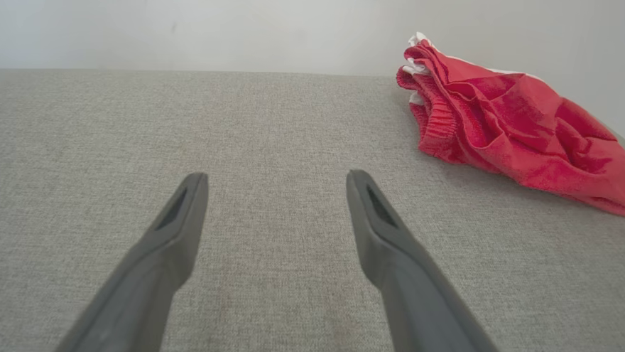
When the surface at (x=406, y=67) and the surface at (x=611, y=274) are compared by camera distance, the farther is the surface at (x=406, y=67).
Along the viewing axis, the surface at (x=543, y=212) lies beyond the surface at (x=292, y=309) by 69 mm.
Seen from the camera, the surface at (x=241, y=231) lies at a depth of 190 mm.
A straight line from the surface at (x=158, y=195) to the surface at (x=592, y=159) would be 277 mm long.
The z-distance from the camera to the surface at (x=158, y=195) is 202 mm.
